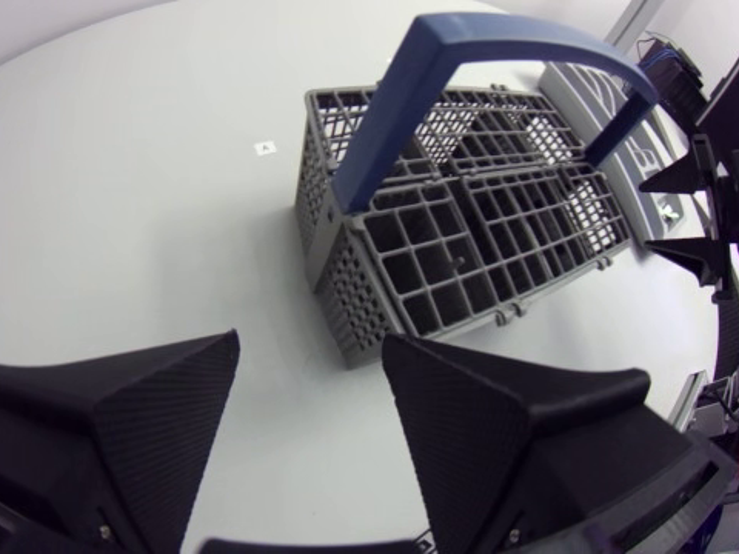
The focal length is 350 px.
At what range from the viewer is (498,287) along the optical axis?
0.170 meters

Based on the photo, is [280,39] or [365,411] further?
[280,39]

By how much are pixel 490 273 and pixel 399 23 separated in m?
0.485

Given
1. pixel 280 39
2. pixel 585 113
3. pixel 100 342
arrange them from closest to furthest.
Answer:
1. pixel 100 342
2. pixel 280 39
3. pixel 585 113

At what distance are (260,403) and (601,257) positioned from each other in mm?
248

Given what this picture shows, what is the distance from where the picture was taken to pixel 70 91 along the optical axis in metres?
0.254

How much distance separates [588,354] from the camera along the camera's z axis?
1.044 ft

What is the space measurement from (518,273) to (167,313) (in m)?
0.231

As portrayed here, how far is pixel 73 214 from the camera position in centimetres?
21.8

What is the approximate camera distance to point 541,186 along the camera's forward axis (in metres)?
0.204

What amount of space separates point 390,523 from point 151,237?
11.39 inches

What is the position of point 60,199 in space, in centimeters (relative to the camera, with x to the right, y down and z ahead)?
(-27.5, -6.7, 21.7)

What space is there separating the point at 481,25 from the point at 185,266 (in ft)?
0.798

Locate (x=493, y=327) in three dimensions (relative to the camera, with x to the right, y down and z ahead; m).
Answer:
(0.110, 0.045, 0.293)

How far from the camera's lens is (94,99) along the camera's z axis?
26.0cm

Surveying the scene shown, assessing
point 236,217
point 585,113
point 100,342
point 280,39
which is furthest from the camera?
point 585,113

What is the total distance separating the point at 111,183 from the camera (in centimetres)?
23.8

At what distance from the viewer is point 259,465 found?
20.5 centimetres

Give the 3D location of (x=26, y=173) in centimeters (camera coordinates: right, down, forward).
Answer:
(-33.9, -10.0, 21.0)

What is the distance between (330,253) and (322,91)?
0.092m

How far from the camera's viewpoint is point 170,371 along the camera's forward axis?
5.9 centimetres

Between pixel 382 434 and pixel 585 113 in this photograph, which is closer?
pixel 382 434

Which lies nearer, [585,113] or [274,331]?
[274,331]
